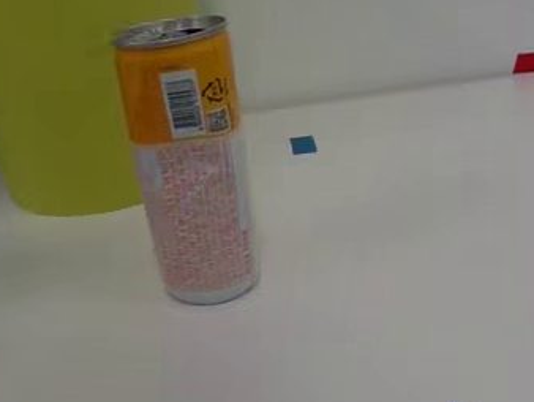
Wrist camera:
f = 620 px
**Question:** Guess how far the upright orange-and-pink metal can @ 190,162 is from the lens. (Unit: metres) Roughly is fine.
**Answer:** Approximately 0.28 metres.

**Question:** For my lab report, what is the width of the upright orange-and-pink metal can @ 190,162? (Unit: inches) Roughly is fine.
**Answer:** Close to 2 inches.

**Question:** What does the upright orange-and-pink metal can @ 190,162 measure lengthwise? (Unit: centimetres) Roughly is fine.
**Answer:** I'd put the upright orange-and-pink metal can @ 190,162 at 14 centimetres.

